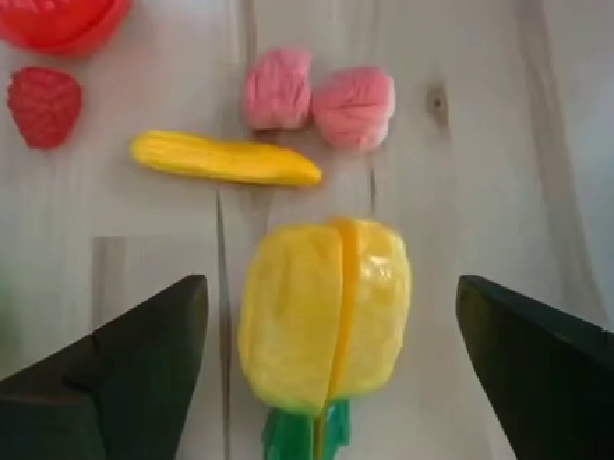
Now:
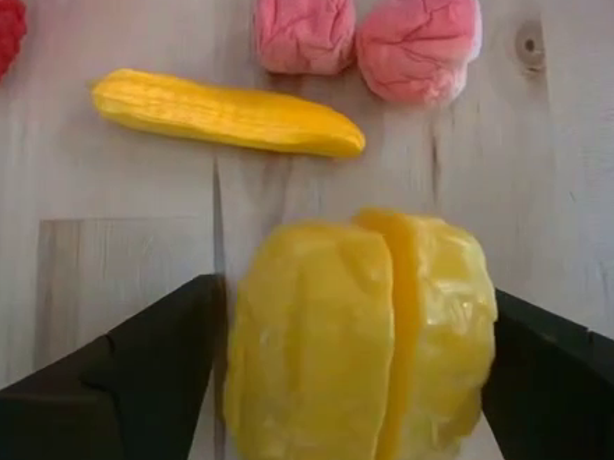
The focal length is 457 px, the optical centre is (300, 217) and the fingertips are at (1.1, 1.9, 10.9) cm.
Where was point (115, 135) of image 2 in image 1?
[146, 176]
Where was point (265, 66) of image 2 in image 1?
[251, 125]
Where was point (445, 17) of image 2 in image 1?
[367, 92]
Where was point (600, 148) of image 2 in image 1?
[489, 171]
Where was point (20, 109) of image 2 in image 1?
[77, 159]
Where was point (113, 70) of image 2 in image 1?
[145, 130]
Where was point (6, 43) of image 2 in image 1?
[70, 116]
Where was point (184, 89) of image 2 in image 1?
[195, 143]
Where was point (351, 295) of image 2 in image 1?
[318, 265]
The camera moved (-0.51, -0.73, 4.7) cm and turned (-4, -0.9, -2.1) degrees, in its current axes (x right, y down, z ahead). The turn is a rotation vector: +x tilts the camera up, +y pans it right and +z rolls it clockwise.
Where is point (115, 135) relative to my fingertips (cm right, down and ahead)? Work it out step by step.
In image 1: (146, 176)
Lens distortion: small
Corrected for the turn = (146, 176) rotated by (4, 0.9, 2.1) degrees = (155, 138)
Disparity in x = 155 − 115 = 40 px
Pixels from centre = 155 − 300 = -145 px
Depth = (focal length × move right − pixels from centre × move ahead) / disparity = (457 × (-0.51) − (-145) × 4.7) / 40 = (-233.07 − (-681.5)) / 40 = 448.43 / 40 = 11.2 cm
Right of the camera = (x − centre x) × depth / focal length = (115 − 300) × 11.2 / 457 = -4.5 cm
Down from the camera = (y − centre y) × depth / focal length = (135 − 217) × 11.2 / 457 = -2.0 cm
Offset = (right, down, depth) − fingertips = (-4.5, -2.0, 11.2) − (1.1, 1.9, 10.9) = (-5.6, -3.9, 0.3) cm
Between the fingers? no
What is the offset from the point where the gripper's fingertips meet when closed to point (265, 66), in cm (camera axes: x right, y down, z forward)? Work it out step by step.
In image 1: (251, 125)
Lens distortion: small
Corrected for the turn = (251, 125) rotated by (4, 0.9, 2.1) degrees = (262, 90)
Disparity in y = 90 − 66 = 24 px
Pixels from centre = 90 − 217 = -127 px
Depth = (focal length × move down − pixels from centre × move ahead) / disparity = (457 × (-0.73) − (-127) × 4.7) / 24 = (-333.61 − (-596.9)) / 24 = 263.29 / 24 = 11.0 cm
Right of the camera = (x − centre x) × depth / focal length = (265 − 300) × 11.0 / 457 = -0.8 cm
Down from the camera = (y − centre y) × depth / focal length = (66 − 217) × 11.0 / 457 = -3.6 cm
Offset = (right, down, depth) − fingertips = (-0.8, -3.6, 11.0) − (1.1, 1.9, 10.9) = (-1.9, -5.5, 0.1) cm
Between the fingers? no
